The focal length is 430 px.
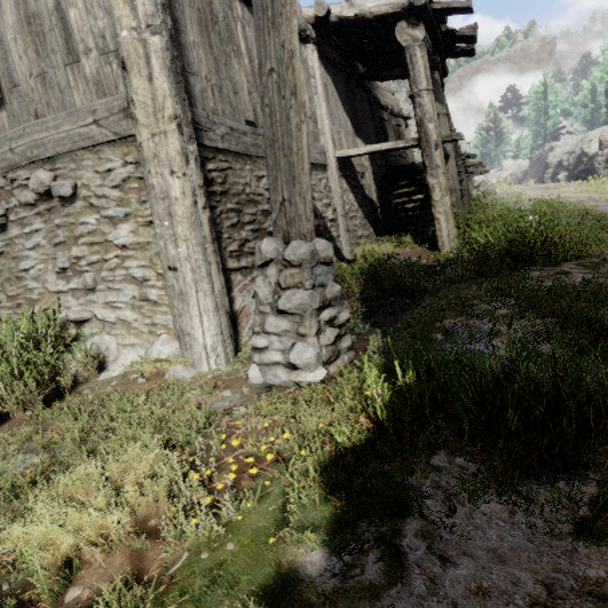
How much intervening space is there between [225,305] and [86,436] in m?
1.71

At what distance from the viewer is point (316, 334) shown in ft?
12.1

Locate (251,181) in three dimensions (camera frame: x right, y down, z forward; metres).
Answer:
(-0.70, -1.72, 5.90)

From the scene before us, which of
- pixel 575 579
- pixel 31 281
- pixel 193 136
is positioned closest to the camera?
pixel 575 579

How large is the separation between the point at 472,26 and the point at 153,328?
10.8 m

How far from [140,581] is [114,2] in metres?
4.77

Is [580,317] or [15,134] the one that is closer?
[580,317]

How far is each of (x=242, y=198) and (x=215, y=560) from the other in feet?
14.5

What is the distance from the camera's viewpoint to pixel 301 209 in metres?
3.74

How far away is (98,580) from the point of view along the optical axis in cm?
218

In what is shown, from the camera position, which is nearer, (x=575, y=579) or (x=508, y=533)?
(x=575, y=579)

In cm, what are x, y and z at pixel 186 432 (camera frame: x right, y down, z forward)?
(-82, 90, 318)

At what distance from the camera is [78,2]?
14.4 feet

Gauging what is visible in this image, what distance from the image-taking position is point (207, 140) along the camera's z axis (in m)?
5.05

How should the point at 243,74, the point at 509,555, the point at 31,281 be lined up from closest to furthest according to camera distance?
1. the point at 509,555
2. the point at 31,281
3. the point at 243,74

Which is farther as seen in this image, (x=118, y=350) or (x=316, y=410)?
(x=118, y=350)

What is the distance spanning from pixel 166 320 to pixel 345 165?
6.41 meters

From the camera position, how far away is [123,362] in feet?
15.8

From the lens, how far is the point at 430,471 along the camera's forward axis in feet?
7.31

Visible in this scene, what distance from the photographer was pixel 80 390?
14.7 feet

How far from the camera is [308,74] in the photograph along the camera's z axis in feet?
27.3

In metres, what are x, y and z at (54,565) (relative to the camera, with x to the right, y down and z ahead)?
(-1.17, 1.23, 2.21)

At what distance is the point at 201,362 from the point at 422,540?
9.70 ft
